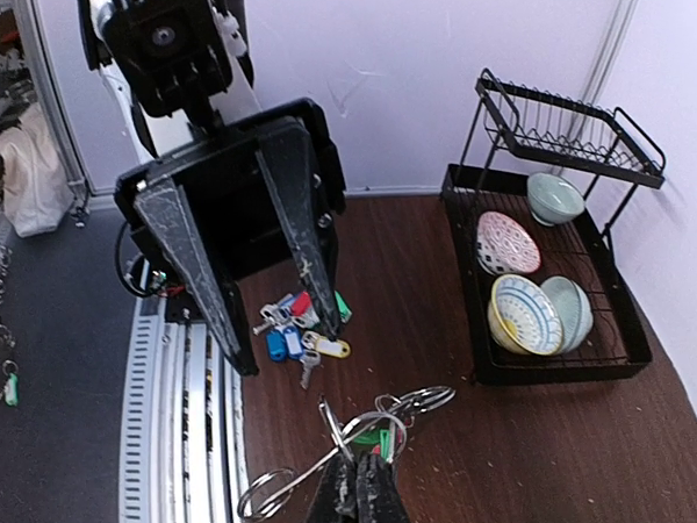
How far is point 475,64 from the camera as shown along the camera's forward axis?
0.616m

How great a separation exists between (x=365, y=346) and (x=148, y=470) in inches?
12.50

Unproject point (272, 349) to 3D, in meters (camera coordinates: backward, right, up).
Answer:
(-0.491, -0.097, -0.112)

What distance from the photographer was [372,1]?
1.689ft

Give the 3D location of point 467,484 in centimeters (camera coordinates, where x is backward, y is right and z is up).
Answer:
(-40.0, 14.0, -26.2)

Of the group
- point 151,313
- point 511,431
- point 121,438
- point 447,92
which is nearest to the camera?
point 121,438

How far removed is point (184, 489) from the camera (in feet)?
1.200

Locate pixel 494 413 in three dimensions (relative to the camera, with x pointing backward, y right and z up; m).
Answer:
(-0.462, 0.189, -0.197)

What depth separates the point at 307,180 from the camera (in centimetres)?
13.7

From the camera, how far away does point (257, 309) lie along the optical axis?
53.7cm

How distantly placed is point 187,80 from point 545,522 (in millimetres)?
540

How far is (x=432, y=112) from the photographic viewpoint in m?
0.677

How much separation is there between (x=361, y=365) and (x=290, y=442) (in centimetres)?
13.5

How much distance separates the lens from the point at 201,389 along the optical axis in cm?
44.8

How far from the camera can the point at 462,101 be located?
26.38 inches

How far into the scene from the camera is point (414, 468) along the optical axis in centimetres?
41.1

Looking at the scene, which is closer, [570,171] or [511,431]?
[511,431]

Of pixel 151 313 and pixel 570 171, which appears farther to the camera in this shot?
pixel 570 171

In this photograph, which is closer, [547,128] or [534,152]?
[534,152]

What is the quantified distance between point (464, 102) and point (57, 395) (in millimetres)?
809

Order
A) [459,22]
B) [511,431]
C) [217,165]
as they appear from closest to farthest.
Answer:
[217,165] → [511,431] → [459,22]

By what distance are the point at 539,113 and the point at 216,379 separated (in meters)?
0.723

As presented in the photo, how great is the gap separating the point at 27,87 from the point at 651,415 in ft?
5.354
